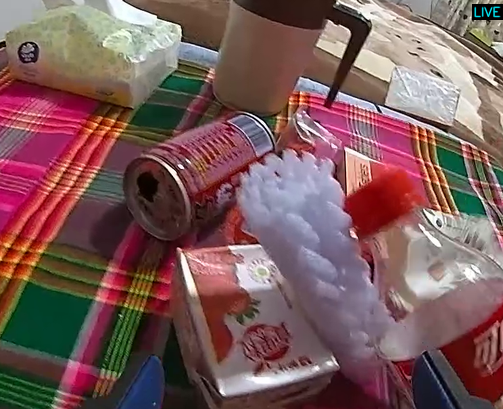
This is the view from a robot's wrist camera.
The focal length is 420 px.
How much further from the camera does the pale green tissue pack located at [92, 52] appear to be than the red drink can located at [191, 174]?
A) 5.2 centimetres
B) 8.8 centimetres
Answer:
B
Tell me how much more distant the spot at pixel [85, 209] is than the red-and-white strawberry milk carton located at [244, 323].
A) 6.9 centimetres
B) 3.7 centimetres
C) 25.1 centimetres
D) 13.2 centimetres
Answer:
A
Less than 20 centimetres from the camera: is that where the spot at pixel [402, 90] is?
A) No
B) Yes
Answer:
A
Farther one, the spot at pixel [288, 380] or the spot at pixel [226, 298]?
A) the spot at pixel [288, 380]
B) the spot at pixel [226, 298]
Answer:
B
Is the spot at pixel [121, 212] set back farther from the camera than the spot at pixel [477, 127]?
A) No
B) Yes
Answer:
A
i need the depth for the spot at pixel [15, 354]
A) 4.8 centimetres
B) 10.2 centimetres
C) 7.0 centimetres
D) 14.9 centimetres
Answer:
D
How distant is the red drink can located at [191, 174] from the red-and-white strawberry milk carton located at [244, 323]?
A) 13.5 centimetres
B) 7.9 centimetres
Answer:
B
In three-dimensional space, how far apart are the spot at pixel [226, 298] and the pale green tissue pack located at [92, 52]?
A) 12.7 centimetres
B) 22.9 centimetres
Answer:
B
